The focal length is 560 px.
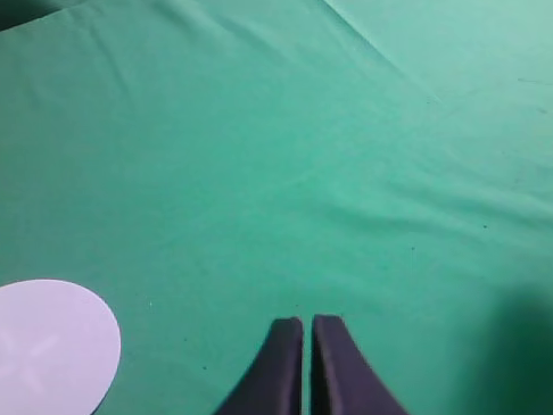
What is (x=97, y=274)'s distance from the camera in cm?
39.6

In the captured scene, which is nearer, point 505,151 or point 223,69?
point 505,151

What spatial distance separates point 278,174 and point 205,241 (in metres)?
0.079

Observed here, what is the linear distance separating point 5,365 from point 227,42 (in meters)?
0.348

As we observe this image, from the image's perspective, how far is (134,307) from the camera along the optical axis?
37.4 centimetres

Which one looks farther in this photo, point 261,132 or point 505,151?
point 261,132

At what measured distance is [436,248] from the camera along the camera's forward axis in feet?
1.222

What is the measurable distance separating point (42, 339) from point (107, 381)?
5.4cm

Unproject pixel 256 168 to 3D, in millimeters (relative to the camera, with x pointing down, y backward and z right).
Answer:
(-30, -441, -16)

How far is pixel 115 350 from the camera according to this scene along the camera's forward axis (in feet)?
1.163

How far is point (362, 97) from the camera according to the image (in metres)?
0.477

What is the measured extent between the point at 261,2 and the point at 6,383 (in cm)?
42.9

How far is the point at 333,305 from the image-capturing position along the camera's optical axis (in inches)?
14.00

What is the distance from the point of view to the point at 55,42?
590 mm

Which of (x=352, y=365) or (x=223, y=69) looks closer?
(x=352, y=365)

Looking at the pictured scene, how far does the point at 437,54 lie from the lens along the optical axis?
500 millimetres

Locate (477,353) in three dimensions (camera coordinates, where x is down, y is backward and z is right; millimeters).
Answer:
(85, -324, 118)
